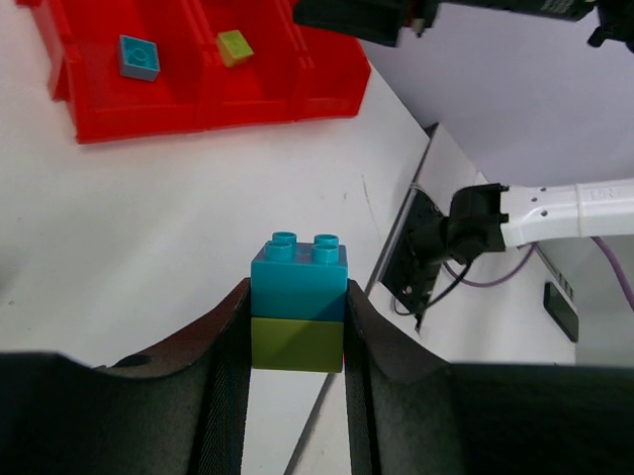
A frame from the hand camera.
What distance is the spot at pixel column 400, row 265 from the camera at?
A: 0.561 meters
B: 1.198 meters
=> A
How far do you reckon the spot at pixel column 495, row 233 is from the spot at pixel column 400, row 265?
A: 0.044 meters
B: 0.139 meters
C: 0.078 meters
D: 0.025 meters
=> B
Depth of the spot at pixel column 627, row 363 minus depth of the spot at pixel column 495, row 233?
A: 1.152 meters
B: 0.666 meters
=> B
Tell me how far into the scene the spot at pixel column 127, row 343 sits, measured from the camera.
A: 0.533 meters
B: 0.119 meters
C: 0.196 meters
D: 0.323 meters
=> D
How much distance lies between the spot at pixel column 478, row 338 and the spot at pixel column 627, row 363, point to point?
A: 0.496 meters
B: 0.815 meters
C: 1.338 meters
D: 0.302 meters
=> B
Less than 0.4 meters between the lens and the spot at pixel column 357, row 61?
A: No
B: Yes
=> A
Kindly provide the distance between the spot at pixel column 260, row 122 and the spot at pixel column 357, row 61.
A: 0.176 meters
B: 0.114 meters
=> A
